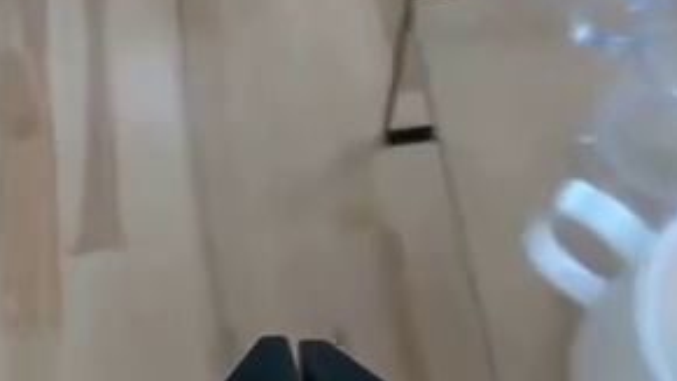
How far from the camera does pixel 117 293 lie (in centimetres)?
47.1

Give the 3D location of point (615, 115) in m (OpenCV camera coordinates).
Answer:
(0.122, -0.033, 0.361)

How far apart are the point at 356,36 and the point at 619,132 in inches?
9.39

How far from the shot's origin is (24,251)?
1.578ft

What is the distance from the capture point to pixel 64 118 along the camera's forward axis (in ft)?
1.710

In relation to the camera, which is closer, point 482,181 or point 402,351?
point 482,181

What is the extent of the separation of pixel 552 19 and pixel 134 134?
11.01 inches

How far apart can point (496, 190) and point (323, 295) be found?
16.4 cm

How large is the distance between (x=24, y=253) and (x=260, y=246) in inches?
6.16

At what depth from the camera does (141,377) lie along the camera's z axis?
45.0 cm

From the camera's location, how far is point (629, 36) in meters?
0.377

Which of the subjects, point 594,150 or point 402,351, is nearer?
point 594,150

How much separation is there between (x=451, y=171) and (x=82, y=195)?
267 mm

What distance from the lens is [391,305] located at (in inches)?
18.64

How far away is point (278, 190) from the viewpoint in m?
0.502

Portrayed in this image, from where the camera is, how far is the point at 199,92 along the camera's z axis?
1.741 ft

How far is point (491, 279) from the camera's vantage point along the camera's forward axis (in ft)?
1.080

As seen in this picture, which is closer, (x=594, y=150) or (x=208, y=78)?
(x=594, y=150)

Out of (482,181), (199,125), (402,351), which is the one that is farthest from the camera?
(199,125)

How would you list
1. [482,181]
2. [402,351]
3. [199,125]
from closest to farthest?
[482,181] → [402,351] → [199,125]

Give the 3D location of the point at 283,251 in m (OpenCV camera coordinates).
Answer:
(-0.036, 0.039, 0.486)

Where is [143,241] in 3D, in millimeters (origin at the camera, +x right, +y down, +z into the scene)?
(-128, 33, 486)

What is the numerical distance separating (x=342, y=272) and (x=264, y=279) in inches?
1.91
